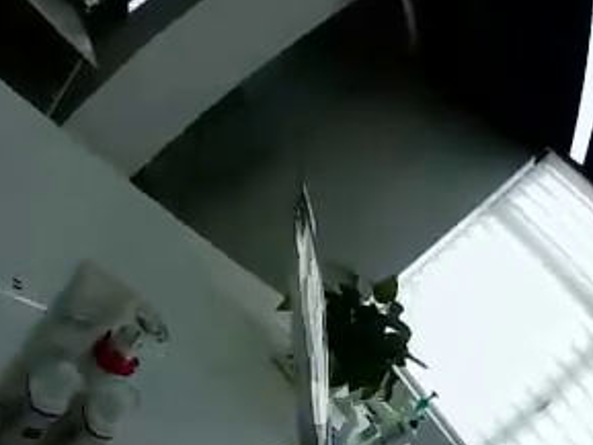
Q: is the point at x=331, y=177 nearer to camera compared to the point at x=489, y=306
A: No
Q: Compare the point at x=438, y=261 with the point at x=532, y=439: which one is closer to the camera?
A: point at x=532, y=439
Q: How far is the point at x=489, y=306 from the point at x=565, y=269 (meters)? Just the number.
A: 0.54
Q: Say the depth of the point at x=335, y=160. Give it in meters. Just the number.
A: 3.07
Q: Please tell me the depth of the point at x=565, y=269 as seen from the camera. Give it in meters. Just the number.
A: 2.22
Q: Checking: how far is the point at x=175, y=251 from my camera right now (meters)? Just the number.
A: 1.05
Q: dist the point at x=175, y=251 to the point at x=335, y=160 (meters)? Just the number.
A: 2.16
